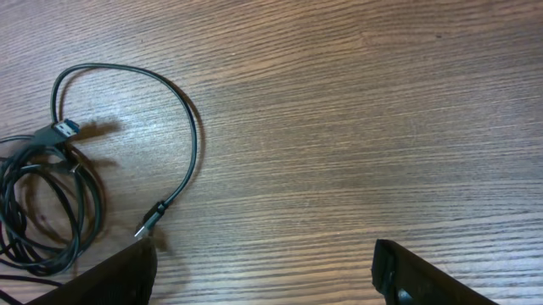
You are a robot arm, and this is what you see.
**Which lies at a shorter distance from the camera: pixel (x=487, y=245) or pixel (x=48, y=260)?**
Pixel (x=487, y=245)

**Which lies at a shorter distance from the camera: pixel (x=81, y=105) or pixel (x=421, y=197)?**
Pixel (x=421, y=197)

**If I'm looking through this camera, how far away is the coil at (x=42, y=203)? No need to be exact. Spell it out.**
Two hundred forty-two millimetres

**Please report the distance between the lens and pixel (x=90, y=147). No need to be exact. Spell it out.**
Two hundred twenty-five millimetres

**So how far away from us is pixel (x=32, y=152) in this picture? No need to be exact. Spell it out.**
Two hundred twenty-nine millimetres

**Camera-to-pixel (x=103, y=241) range? No need to be exact. Spell it out.**
Two hundred thirty-six millimetres

